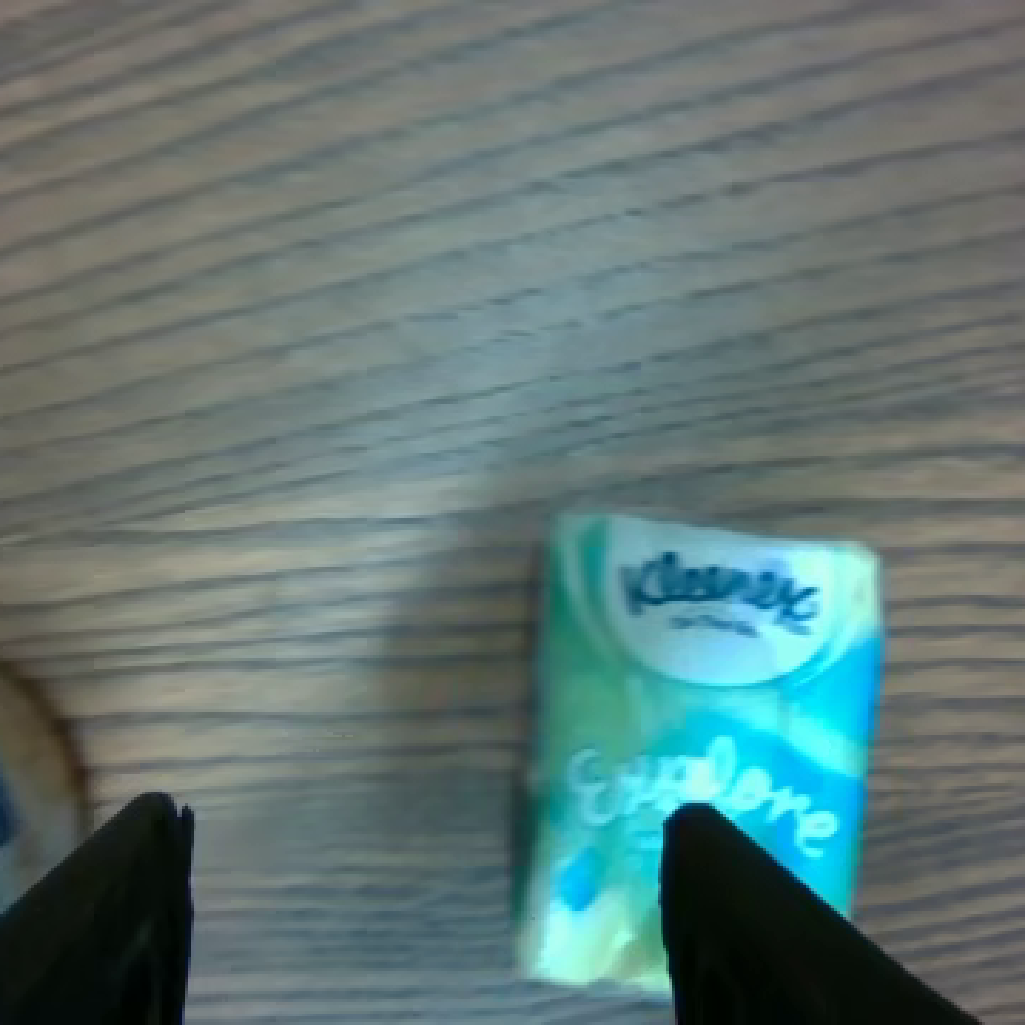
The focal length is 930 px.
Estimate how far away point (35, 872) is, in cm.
15.4
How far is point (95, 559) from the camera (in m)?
0.178
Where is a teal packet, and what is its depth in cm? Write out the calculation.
Pixel: (707, 624)
Edges: (537, 746), (863, 773)
Apparent span = sqrt((863 - 537)^2 + (773 - 746)^2) = 327 px
Physical span: about 4.9 cm
Distance = focal length * physical span / apparent span = 930 * 4.9 / 327 = 13.9 cm
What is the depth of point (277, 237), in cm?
17.6
